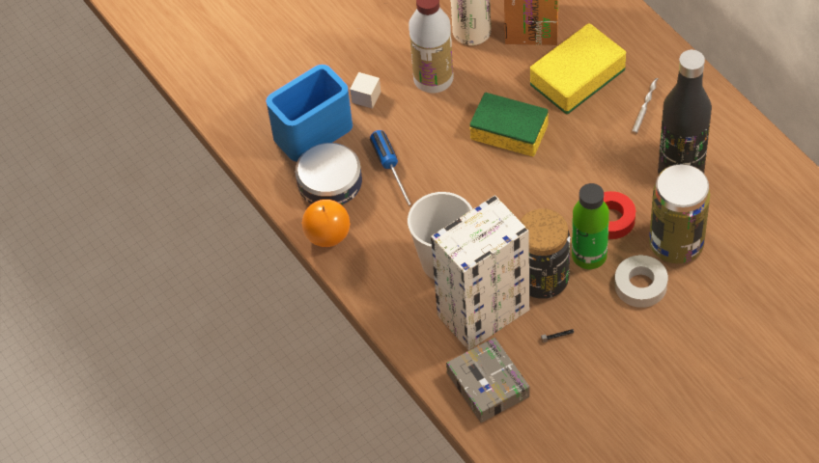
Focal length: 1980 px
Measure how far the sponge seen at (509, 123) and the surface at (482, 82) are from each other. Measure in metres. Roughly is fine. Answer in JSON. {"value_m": 0.1}
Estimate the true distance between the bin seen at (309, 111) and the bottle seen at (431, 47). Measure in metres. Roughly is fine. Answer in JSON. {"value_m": 0.2}
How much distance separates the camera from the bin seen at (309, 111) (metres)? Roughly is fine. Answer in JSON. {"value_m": 2.6}
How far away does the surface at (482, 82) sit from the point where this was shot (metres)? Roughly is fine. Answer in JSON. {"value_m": 2.7}
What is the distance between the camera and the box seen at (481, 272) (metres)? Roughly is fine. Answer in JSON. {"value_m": 2.3}
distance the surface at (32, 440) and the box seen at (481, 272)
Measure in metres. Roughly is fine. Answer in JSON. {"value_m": 1.2}
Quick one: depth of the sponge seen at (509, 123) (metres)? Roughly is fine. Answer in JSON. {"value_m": 2.6}
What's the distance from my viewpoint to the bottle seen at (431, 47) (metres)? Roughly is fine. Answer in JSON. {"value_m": 2.6}
